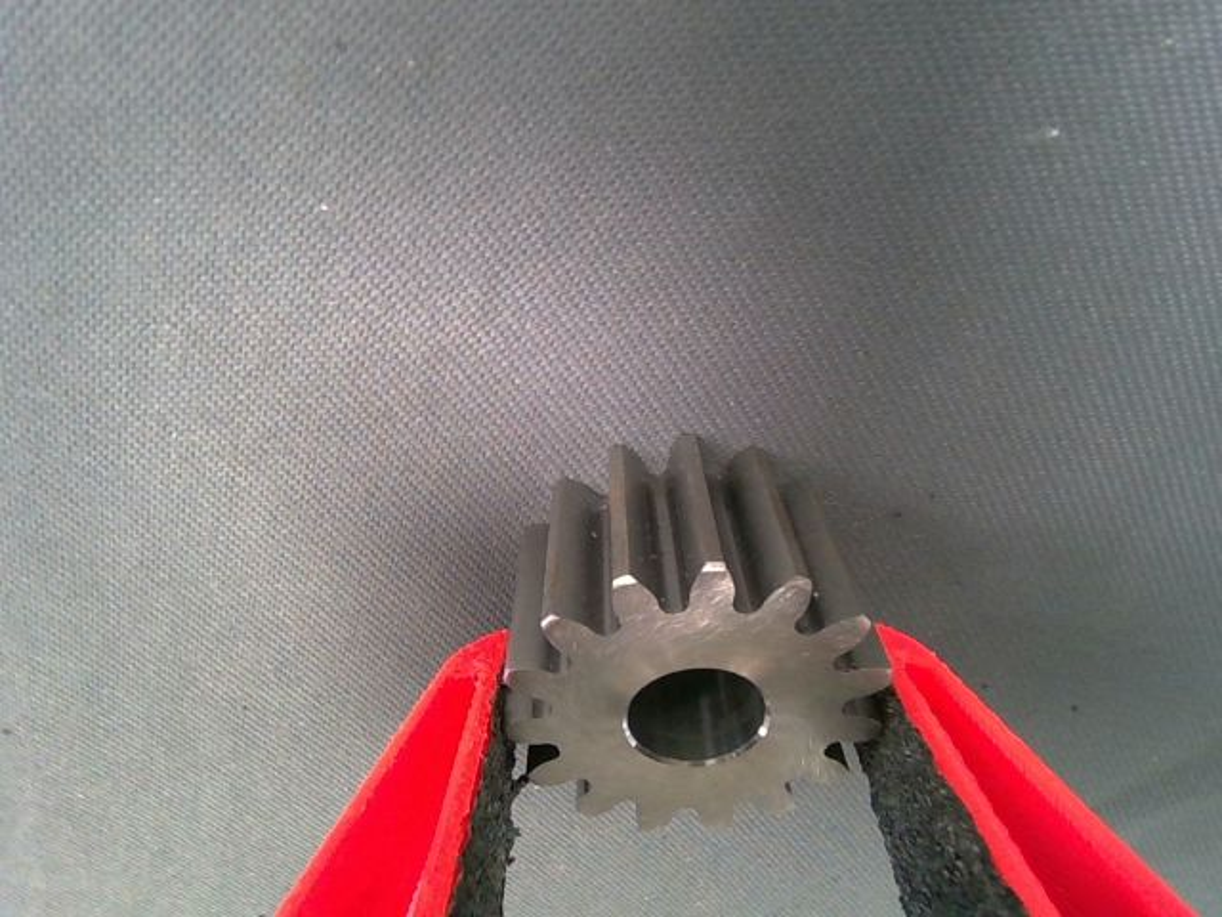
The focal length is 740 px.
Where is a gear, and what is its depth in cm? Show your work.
Location: (663, 717)
Edges: (507, 715), (841, 564)
Apparent span = √((841 - 507)² + (715 - 564)²) = 367 px
Physical span ≈ 4.0 cm
Depth = focal length · physical span / apparent span = 740 · 4.0 / 367 = 8.1 cm
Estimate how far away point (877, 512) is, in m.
0.10
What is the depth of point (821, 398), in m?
0.09
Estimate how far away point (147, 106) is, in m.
0.07
